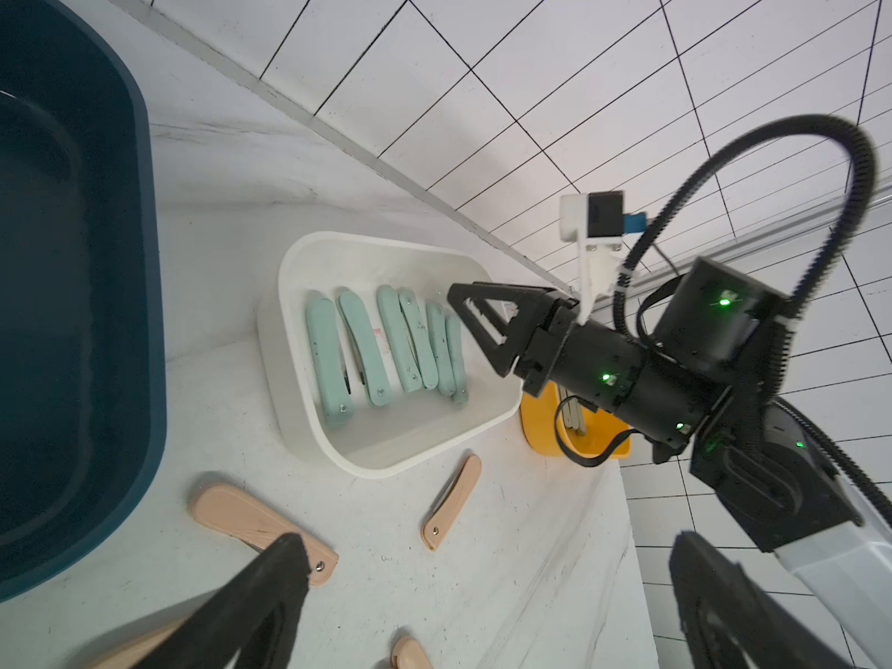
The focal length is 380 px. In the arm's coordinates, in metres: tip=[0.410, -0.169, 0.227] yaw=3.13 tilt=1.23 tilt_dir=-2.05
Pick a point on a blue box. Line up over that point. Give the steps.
Blue box: at (150, 301)
Spot straight below the gripper: (185, 562)
Gap right in the picture ≈ -0.068 m
Gap up in the picture ≈ 0.095 m
Picture right, in the arm's axes = (cos(yaw), sin(yaw)) = (cos(3.13), sin(3.13)) = (-1.000, 0.012)
Picture up, in the arm's axes = (-sin(yaw), cos(yaw)) = (-0.012, -1.000)
Move = gap right × picture right + gap up × picture up = -0.068 × (-1.000, 0.012) + 0.095 × (-0.012, -1.000) = (0.067, -0.096) m
Goal = tip + move = (0.410, -0.169) + (0.067, -0.096) = (0.477, -0.265) m
Distance to move = √(0.067² + (-0.096)²) = 0.117 m
Already lined up (within 0.02 m)? 0.117 ≥ 0.02, so no
